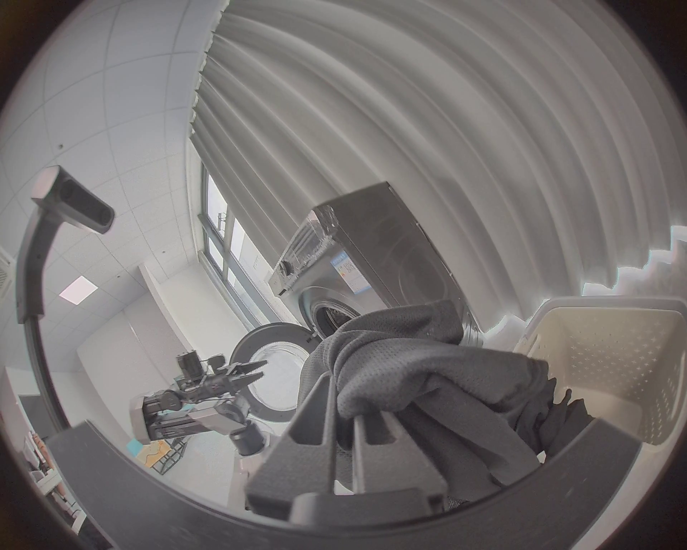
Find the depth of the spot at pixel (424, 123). 498 mm
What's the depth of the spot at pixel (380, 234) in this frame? 524 mm
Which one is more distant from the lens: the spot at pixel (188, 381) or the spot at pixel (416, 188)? the spot at pixel (416, 188)
